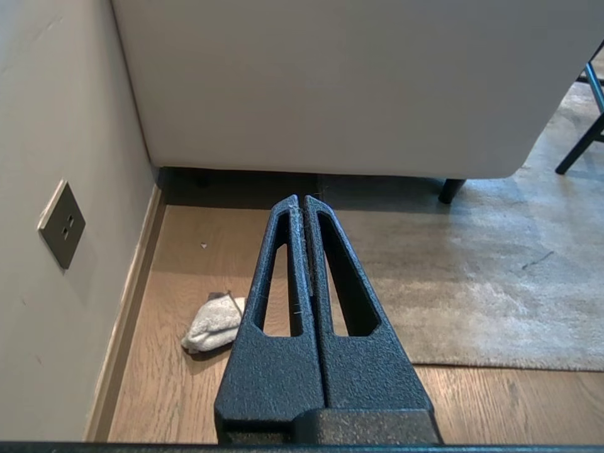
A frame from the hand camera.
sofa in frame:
Yes
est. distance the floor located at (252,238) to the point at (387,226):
0.340m
